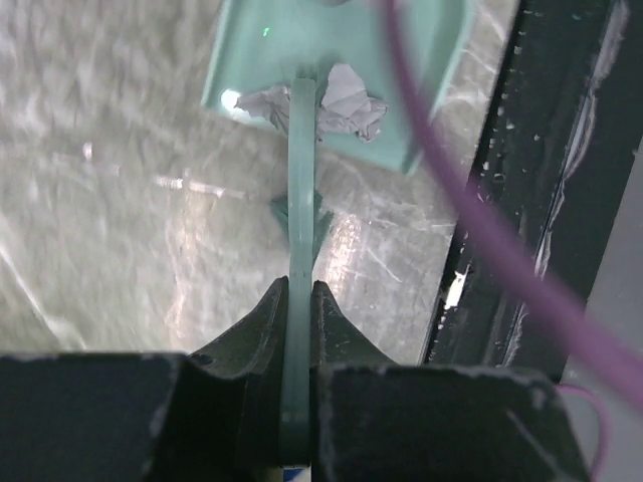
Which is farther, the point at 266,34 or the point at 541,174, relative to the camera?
the point at 541,174

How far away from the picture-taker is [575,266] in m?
0.305

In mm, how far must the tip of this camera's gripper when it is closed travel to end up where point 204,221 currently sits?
140

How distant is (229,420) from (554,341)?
340 millimetres

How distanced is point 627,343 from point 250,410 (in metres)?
0.391

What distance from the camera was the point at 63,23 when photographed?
9.09 inches

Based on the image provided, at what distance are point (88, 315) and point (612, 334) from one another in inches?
16.04

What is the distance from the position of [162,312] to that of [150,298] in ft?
0.042

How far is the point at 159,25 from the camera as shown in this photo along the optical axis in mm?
238

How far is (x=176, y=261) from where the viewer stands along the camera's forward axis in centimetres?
26.8

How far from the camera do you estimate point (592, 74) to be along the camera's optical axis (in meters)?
0.276

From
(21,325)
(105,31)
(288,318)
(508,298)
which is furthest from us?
(508,298)

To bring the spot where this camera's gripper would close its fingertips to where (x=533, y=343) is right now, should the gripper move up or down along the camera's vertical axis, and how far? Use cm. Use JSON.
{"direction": "down", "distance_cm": 6.4}

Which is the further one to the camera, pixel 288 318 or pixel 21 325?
pixel 21 325

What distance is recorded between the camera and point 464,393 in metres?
0.034

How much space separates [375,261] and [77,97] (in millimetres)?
221

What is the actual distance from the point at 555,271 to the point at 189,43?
308 mm

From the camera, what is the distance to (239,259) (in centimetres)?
27.4

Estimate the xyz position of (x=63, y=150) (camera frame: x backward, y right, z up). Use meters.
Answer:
(-0.245, -0.161, 0.059)

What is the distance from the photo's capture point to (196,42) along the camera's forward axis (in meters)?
0.242

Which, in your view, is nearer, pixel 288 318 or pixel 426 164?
pixel 288 318

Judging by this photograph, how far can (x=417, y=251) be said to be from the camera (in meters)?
0.290

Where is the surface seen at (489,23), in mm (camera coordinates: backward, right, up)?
(-263, 115, 149)

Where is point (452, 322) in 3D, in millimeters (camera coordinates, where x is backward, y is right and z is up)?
(-305, 103, -62)

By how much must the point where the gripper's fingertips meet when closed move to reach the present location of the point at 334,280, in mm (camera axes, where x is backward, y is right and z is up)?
(-137, 16, -9)

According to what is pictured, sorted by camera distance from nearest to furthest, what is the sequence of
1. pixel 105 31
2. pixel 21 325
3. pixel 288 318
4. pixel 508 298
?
1. pixel 288 318
2. pixel 105 31
3. pixel 21 325
4. pixel 508 298

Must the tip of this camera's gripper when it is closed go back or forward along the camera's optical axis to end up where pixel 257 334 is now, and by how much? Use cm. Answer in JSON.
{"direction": "back", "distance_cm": 5.9}
